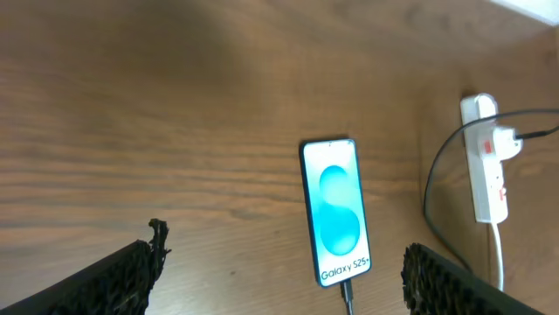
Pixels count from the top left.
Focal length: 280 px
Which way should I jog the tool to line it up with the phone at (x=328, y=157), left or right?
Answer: right
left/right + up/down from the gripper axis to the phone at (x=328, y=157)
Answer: right 53 mm; down 66 mm
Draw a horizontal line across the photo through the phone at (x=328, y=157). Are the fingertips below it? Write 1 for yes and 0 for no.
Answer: 1
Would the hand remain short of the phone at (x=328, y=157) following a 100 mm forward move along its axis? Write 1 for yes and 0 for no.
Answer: 1
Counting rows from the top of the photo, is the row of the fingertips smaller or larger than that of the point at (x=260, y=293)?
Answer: smaller
